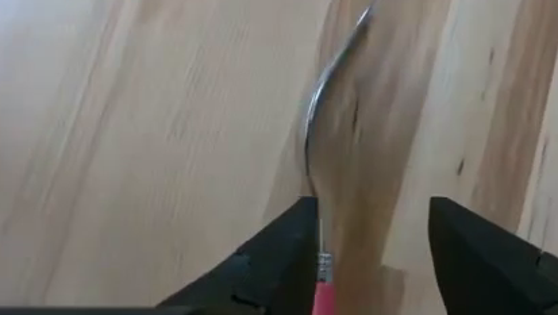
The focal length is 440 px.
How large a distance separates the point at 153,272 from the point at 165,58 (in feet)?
0.250

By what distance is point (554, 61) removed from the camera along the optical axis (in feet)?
0.485

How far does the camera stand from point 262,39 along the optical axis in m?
0.163

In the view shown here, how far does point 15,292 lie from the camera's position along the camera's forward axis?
0.164 meters

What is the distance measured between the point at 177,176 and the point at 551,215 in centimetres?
13.3

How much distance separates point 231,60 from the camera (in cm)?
16.4

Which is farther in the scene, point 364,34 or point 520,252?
point 364,34

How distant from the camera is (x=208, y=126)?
0.162 meters

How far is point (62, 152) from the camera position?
0.168 meters

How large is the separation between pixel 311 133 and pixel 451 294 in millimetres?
82

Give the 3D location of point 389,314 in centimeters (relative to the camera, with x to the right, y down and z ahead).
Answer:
(3.8, 5.3, 14.6)

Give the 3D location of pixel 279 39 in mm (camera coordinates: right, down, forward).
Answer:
(0, -44, 162)

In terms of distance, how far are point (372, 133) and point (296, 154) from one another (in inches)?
1.10

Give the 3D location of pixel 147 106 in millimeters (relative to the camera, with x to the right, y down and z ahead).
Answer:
(-47, -19, 166)

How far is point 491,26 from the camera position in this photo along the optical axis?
0.152 meters

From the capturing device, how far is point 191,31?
16.7 centimetres

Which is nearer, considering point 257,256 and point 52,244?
point 257,256

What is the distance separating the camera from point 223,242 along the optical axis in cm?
15.6

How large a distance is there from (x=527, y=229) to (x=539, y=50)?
66 millimetres

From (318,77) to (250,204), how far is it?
0.169 feet
